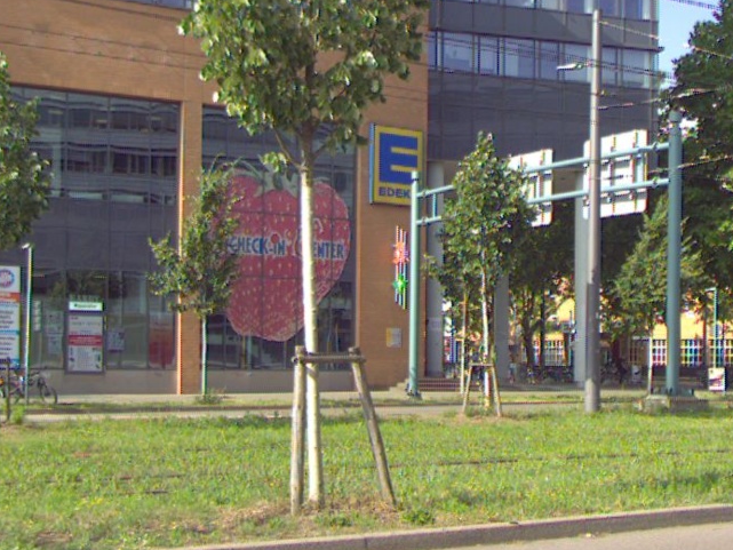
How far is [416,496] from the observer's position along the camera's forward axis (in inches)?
356

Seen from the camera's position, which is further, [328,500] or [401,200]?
[401,200]

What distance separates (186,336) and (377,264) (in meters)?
8.81

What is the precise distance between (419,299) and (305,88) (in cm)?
3810

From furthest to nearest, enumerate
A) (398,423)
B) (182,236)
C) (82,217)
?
(82,217)
(182,236)
(398,423)

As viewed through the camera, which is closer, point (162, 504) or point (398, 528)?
point (398, 528)

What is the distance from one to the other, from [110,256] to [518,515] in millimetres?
33933

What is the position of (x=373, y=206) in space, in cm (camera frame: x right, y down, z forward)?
(23, -263, 4595)

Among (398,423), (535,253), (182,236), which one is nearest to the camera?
(398,423)

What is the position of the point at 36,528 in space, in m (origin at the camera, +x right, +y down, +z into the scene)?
(-2.26, 1.67, 7.57)

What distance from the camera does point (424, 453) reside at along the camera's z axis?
15353mm

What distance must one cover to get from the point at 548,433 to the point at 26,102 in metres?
10.8

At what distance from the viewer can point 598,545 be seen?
792 centimetres

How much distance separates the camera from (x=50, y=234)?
3965 centimetres

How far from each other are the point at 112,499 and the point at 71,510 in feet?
3.39

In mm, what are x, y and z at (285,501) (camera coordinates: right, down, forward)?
(-626, 1666, 8517)

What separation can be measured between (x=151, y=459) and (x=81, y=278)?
110 ft

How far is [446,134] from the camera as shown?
168 ft

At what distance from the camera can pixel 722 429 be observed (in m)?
21.4

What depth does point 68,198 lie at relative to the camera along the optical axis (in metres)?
40.2

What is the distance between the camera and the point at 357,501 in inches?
344

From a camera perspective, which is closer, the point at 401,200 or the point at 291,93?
the point at 291,93

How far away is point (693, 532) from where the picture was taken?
27.8 feet
